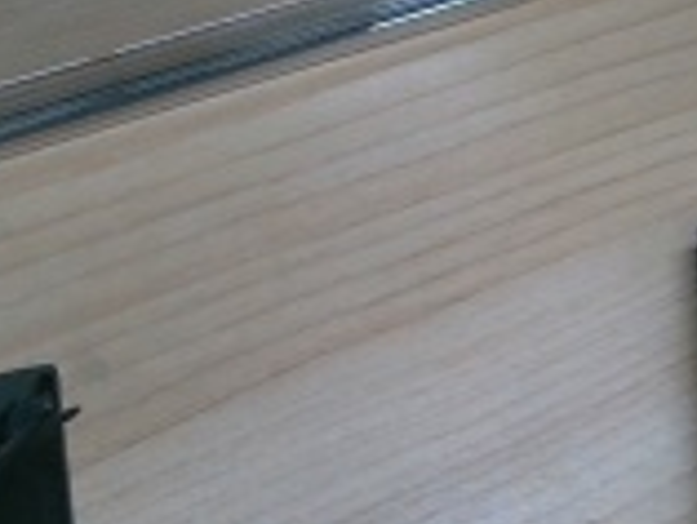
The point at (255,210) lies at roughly 0.17 metres from the camera.
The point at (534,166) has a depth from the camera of 0.18 metres.
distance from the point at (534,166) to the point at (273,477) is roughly 0.08 metres
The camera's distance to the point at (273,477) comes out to 0.14 metres.
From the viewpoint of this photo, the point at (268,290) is 0.16 metres away.
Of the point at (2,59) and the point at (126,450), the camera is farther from the point at (2,59).
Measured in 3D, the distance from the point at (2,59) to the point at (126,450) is 0.09 metres.
